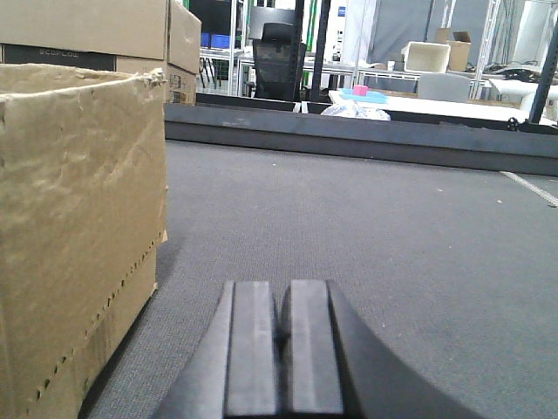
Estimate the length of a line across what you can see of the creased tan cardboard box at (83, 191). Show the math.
Real size ~ 25.1 cm
Endpoints: (83, 69), (83, 399)
Size in the image = 399 - 69 = 330 px
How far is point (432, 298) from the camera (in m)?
0.436
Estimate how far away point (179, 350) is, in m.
0.341
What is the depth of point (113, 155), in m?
0.280
